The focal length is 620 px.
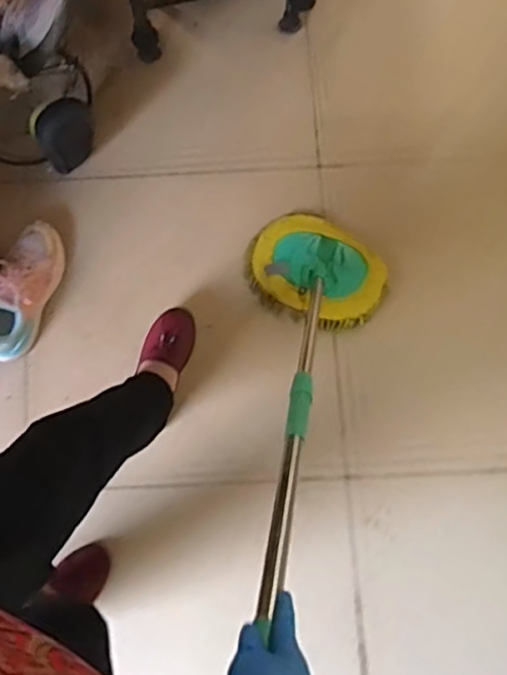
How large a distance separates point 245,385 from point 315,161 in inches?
17.73

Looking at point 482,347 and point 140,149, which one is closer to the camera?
point 140,149

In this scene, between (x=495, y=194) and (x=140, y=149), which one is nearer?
(x=140, y=149)

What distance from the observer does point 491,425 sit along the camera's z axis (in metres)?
1.26

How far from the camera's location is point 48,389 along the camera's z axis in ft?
3.79

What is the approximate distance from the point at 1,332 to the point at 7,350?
0.112 ft

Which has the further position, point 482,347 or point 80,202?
point 482,347

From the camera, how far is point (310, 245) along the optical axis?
1.16m

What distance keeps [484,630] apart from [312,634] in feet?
1.05

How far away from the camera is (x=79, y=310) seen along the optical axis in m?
1.16

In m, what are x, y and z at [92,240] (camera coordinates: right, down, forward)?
(-0.312, -0.188, 1.161)

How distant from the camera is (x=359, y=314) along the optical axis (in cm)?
118.3

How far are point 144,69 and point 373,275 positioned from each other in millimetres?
624

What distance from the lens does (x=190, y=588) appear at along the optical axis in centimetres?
114.6

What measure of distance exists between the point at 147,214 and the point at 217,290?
199 mm

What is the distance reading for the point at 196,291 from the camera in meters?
1.18

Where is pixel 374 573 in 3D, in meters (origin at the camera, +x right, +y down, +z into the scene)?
(0.201, 0.394, 1.192)

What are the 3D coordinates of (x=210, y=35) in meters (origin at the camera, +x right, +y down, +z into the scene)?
(-0.088, -0.620, 1.186)

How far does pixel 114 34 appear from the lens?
3.786ft

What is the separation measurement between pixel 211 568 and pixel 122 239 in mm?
601

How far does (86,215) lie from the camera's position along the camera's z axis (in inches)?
45.38
